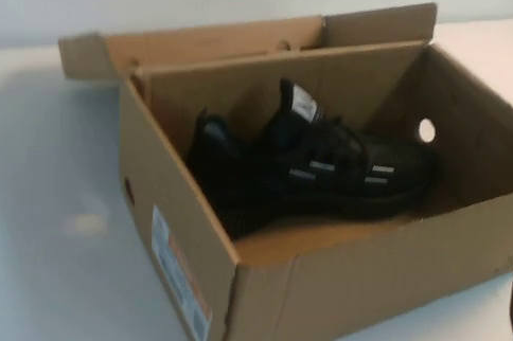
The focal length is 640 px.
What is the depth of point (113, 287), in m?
0.490
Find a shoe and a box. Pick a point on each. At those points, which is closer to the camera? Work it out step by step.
Shoe: pixel (310, 165), depth ~ 54.6 cm
Box: pixel (260, 299), depth ~ 39.2 cm
Compare the depths: 39.2 < 54.6
Answer: box
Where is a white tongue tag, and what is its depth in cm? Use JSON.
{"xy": [304, 107], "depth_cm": 54.2}
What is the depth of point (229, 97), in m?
0.566
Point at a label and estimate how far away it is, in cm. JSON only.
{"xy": [171, 258], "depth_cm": 46.7}
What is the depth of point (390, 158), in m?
0.602
